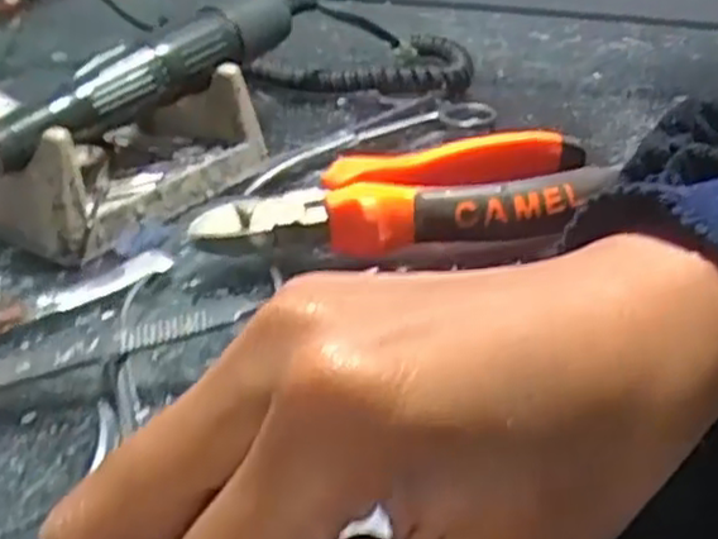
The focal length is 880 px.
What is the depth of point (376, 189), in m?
0.299
